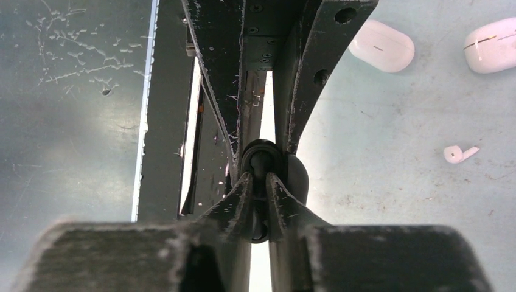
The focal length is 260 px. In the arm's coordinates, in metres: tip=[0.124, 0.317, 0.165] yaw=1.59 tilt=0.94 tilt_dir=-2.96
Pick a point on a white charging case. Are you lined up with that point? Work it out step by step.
White charging case: pixel (490, 44)
Spot straight below the gripper: (258, 177)
Error right in the image ≈ 0.187 m
Error up in the image ≈ 0.112 m
Image right, in the arm's axes = (cos(yaw), sin(yaw)) = (cos(1.59), sin(1.59)) = (-0.019, 1.000)
Image up, in the arm's axes = (-sin(yaw), cos(yaw)) = (-1.000, -0.019)
Move = error right × image right + error up × image up = 0.187 × (-0.019, 1.000) + 0.112 × (-1.000, -0.019) = (-0.116, 0.185) m
Goal = tip + move = (0.124, 0.317) + (-0.116, 0.185) = (0.008, 0.502) m
Length of the move = √((-0.116)² + 0.185²) = 0.218 m
Lined up (within 0.02 m)? 0.218 ≥ 0.02, so no
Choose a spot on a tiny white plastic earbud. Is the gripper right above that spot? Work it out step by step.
Tiny white plastic earbud: pixel (454, 155)
Spot straight below the gripper: (258, 177)
Error right in the image ≈ 0.161 m
Error up in the image ≈ 0.011 m
Image right, in the arm's axes = (cos(yaw), sin(yaw)) = (cos(1.59), sin(1.59)) = (-0.019, 1.000)
Image up, in the arm's axes = (-sin(yaw), cos(yaw)) = (-1.000, -0.019)
Move = error right × image right + error up × image up = 0.161 × (-0.019, 1.000) + 0.011 × (-1.000, -0.019) = (-0.014, 0.161) m
Goal = tip + move = (0.124, 0.317) + (-0.014, 0.161) = (0.110, 0.478) m
Length of the move = √((-0.014)² + 0.161²) = 0.162 m
Lined up (within 0.02 m)? 0.162 ≥ 0.02, so no
